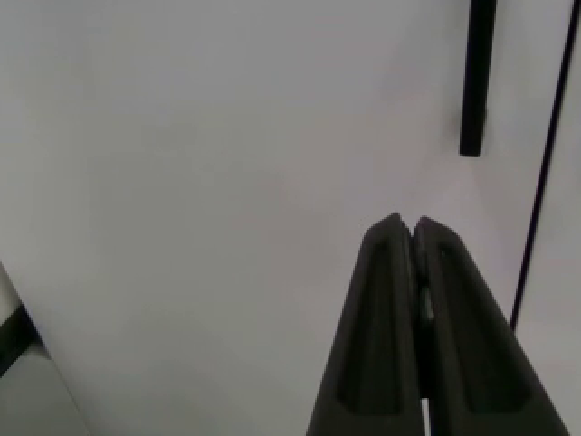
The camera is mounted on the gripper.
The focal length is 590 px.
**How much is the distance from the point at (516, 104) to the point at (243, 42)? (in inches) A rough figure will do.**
around 6 in

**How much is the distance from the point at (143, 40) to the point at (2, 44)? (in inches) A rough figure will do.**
around 3 in

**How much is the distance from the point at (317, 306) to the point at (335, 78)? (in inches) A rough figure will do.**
around 7 in

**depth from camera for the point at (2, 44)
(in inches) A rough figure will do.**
around 14 in

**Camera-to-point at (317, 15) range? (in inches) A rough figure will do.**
around 11 in

